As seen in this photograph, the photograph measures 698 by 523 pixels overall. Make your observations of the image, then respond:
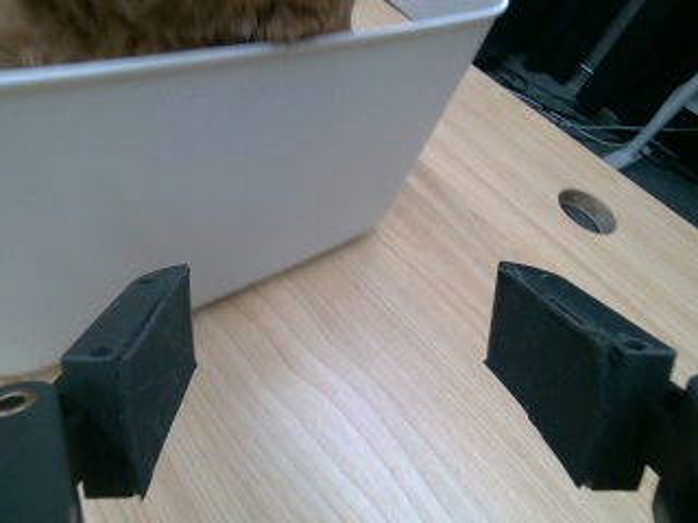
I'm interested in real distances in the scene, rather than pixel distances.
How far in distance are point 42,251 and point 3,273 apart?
0.044 ft

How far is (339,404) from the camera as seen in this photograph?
23.0 centimetres

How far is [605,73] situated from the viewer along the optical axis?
76.34 inches

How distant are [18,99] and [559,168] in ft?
1.350

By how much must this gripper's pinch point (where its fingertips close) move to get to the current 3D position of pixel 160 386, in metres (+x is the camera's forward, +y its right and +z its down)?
(-0.037, -0.029, 0.014)

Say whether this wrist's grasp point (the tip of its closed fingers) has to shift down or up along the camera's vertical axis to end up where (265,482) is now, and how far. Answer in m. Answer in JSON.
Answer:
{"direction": "down", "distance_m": 0.088}

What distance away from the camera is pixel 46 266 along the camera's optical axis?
0.469 feet

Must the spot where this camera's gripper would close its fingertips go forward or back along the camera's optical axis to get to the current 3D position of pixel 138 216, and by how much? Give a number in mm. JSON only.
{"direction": "forward", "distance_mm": 38}

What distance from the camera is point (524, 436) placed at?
0.824ft

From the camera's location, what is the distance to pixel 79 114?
0.110 metres

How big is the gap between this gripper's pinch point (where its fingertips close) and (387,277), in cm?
17.7

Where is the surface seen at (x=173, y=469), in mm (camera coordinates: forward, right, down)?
(190, -73, 86)

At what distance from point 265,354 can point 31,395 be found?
175 millimetres

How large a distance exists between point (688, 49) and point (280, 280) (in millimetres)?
2070

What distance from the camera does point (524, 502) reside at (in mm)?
230

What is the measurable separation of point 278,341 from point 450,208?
17.0 cm

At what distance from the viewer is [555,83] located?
6.954ft

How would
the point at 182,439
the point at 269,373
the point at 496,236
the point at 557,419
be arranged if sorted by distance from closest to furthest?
the point at 557,419 → the point at 182,439 → the point at 269,373 → the point at 496,236

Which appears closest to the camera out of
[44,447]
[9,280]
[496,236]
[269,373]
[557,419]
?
[44,447]

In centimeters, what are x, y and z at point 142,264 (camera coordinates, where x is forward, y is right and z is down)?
(17.2, -7.8, 0.1)

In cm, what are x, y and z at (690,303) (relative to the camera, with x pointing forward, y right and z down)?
(35.8, 24.0, 3.0)

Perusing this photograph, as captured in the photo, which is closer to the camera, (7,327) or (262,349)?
(7,327)

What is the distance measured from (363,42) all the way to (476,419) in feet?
0.619

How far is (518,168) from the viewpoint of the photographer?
40.3 centimetres

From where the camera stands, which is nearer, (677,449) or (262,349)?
(677,449)

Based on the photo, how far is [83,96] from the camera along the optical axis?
0.351ft

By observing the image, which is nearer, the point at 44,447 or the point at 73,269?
the point at 44,447
